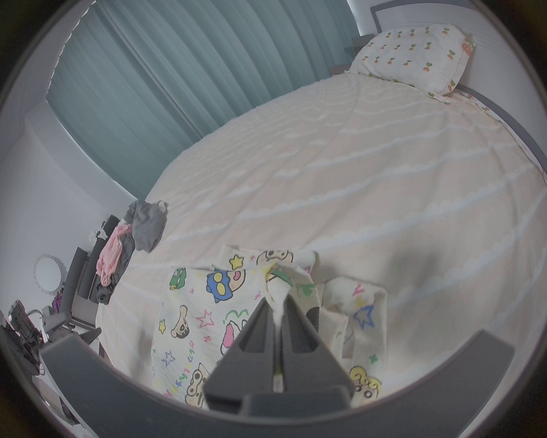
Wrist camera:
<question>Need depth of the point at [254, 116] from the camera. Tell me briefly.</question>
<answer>That's 70.0cm.</answer>
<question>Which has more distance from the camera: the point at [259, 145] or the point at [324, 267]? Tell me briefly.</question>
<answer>The point at [259, 145] lies farther out.</answer>
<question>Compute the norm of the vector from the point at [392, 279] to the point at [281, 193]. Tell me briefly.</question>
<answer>The distance is about 19.7cm.</answer>
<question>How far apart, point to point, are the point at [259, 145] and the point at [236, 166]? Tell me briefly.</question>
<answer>Looks like 9.5cm.</answer>
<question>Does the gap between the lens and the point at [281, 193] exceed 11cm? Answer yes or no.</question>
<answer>Yes.</answer>
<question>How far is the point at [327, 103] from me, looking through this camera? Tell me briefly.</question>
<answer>Roughly 40.5cm.</answer>
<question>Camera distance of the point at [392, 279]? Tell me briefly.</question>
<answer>11.4cm.</answer>
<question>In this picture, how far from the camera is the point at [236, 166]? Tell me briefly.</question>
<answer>Roughly 39.3cm from the viewpoint.</answer>
